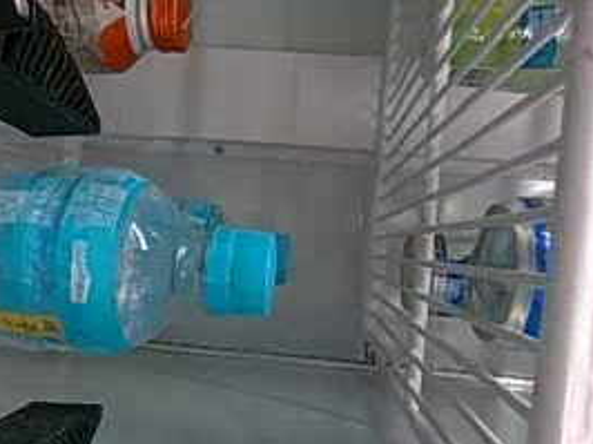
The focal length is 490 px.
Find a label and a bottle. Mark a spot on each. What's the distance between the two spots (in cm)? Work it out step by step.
Label: pixel (12, 322), depth ≈ 15.3 cm
Bottle: pixel (47, 259), depth ≈ 14.4 cm
Offset across the image ≈ 2.5 cm
Depth offset = 15.3 − 14.4 = 0.9 cm
Distance = √(offset across the image² + depth offset²) = √(2.5² + 0.9²) = 2.7 cm
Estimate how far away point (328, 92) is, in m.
0.43
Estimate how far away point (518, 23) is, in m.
0.26
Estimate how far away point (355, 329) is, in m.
0.45
